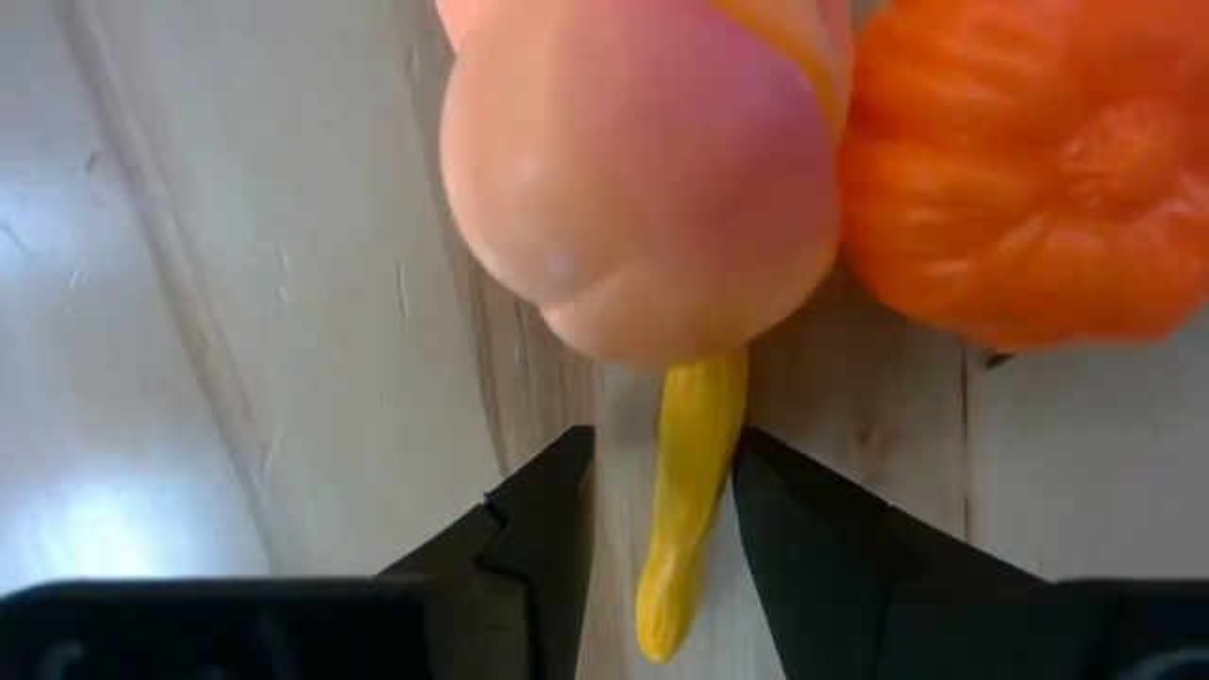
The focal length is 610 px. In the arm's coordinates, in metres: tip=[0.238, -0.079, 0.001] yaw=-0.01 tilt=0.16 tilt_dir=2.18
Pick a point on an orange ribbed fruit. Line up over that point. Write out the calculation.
Orange ribbed fruit: at (1030, 170)
Going straight down, the gripper lands at: (666, 452)
Error right in the image ≈ 0.036 m
Error up in the image ≈ 0.046 m
Image right, in the arm's axes = (cos(yaw), sin(yaw)) = (cos(-0.01), sin(-0.01)) = (1.000, -0.010)
Image up, in the arm's axes = (-sin(yaw), cos(yaw)) = (0.010, 1.000)
Move = error right * image right + error up * image up = 0.036 * (1.000, -0.010) + 0.046 * (0.010, 1.000) = (0.036, 0.046) m
Goal = tip + move = (0.238, -0.079) + (0.036, 0.046) = (0.274, -0.033) m
Length of the move = sqrt(0.036^2 + 0.046^2) = 0.058 m
Already lined up (within 0.02 m)? 0.058 >= 0.02, so no
